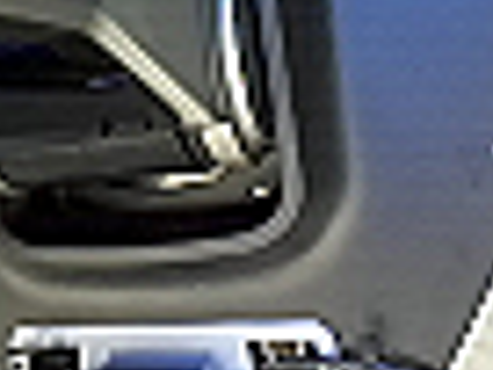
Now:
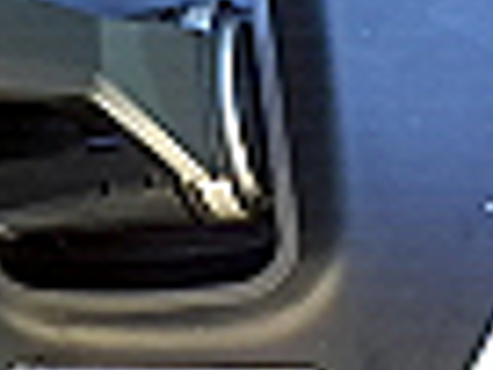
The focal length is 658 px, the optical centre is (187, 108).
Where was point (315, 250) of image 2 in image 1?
[319, 199]
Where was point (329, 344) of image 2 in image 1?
[335, 292]
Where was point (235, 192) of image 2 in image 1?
[235, 133]
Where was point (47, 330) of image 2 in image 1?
[50, 290]
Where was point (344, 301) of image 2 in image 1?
[348, 249]
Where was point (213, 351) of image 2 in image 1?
[218, 304]
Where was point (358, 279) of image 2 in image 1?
[363, 226]
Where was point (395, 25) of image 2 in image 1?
out of view
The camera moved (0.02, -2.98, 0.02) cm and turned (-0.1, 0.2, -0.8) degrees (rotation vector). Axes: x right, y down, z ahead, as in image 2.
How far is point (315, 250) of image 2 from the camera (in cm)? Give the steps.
In image 1: (319, 199)
Lens distortion: small
With the camera's turn undone = (319, 199) rotated by (0.1, -0.2, 0.8) degrees = (315, 200)
Disparity in y = 200 - 250 = -50 px
Pixels from centre = 200 - 108 = 92 px
Depth = (focal length * move down - pixels from centre * move ahead) / disparity = (658 * (-2.98) - 92 * 0.02) / (-50) = (-1960.84 - 1.84) / (-50) = -1962.68 / (-50) = 39.3 cm
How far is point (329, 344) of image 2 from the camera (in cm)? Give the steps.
In image 1: (335, 292)
Lens distortion: small
With the camera's turn undone = (335, 292) rotated by (0.1, -0.2, 0.8) degrees = (330, 293)
Disparity in y = 293 - 344 = -51 px
Pixels from centre = 293 - 108 = 185 px
Depth = (focal length * move down - pixels from centre * move ahead) / disparity = (658 * (-2.98) - 185 * 0.02) / (-51) = (-1960.84 - 3.7) / (-51) = -1964.54 / (-51) = 38.5 cm
